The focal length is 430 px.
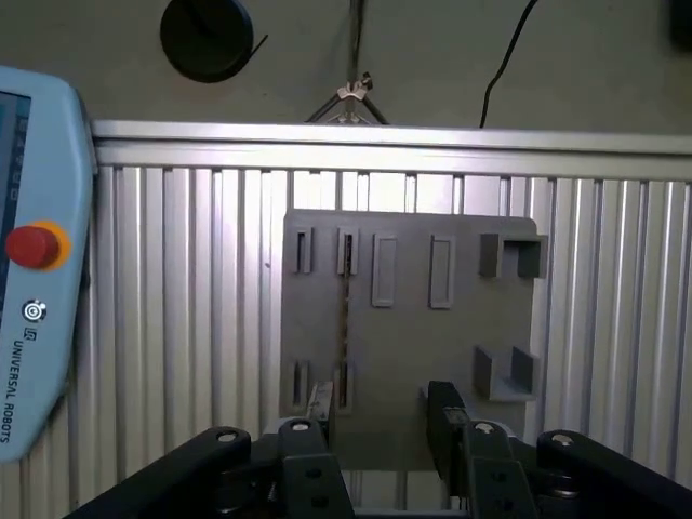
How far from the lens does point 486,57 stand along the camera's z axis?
3.700 feet

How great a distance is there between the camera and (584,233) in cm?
35.7

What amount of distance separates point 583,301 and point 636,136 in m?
0.14

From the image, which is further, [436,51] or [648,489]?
[436,51]

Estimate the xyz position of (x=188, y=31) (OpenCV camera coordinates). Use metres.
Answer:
(-0.404, -0.593, 1.082)

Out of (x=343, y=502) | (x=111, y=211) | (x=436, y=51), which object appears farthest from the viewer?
(x=436, y=51)

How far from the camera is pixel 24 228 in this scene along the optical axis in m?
0.29

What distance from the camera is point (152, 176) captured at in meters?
0.34

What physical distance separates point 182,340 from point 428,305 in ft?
0.67

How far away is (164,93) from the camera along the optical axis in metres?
1.13

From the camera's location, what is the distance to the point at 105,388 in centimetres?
35.1

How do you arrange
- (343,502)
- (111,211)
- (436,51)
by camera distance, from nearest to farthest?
(343,502) → (111,211) → (436,51)

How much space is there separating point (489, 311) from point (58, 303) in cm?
33.4

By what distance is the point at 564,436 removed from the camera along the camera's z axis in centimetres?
11.0

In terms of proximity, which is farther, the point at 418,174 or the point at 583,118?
the point at 583,118

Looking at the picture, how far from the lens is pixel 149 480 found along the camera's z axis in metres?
0.09

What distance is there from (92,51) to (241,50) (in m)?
0.41

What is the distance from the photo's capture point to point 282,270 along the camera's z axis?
34.6 cm

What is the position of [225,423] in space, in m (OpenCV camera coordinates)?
(-0.101, 0.133, 0.356)

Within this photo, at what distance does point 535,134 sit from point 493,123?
0.87 metres

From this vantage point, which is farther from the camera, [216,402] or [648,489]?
[216,402]

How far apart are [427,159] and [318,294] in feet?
0.47

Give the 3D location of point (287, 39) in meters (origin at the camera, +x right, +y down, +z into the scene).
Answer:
(-0.157, -0.591, 1.118)
